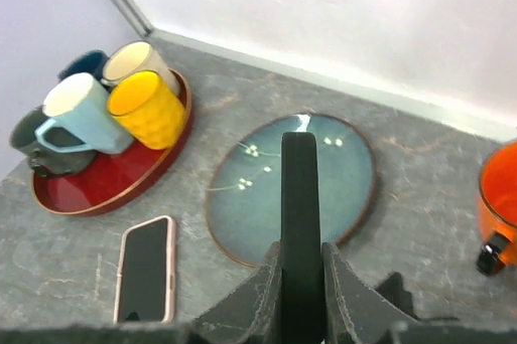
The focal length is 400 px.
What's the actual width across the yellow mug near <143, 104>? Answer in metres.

Probably around 0.114 metres.

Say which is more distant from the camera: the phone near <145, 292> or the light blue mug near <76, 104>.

The farther one is the light blue mug.

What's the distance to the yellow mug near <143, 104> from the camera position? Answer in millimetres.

I'd estimate 531 millimetres.

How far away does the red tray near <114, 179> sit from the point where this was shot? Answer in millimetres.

Roughly 605 millimetres from the viewpoint.

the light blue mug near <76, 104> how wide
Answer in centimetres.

Best guess: 10.7 centimetres.

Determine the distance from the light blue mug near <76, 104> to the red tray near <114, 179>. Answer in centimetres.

~12.3 centimetres

